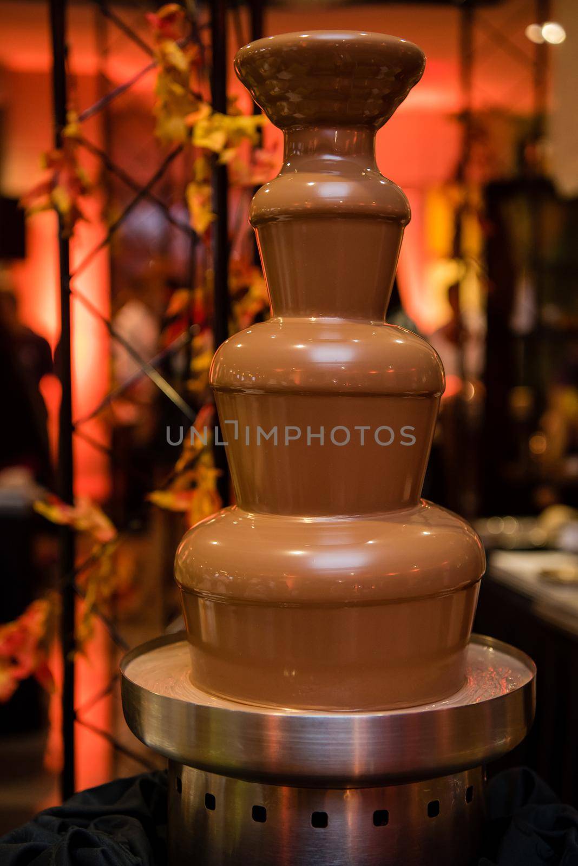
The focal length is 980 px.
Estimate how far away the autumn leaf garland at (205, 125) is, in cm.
142.1
